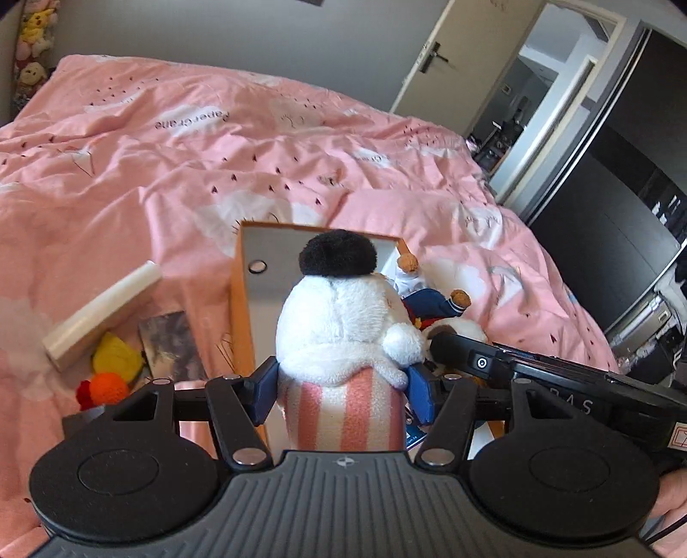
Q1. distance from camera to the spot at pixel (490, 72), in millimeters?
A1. 1861 millimeters

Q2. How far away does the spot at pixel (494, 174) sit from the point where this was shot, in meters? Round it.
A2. 3.19 meters

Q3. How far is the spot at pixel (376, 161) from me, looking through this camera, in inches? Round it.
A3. 34 inches

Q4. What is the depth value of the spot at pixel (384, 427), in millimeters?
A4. 116 millimeters

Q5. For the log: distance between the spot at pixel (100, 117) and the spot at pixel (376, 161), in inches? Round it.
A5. 29 inches

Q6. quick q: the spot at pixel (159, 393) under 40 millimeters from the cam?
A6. no

